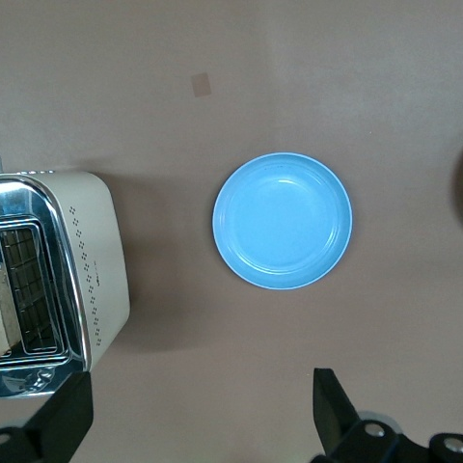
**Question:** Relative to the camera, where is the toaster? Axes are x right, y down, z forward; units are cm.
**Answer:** (-18.9, -0.9, 38.2)

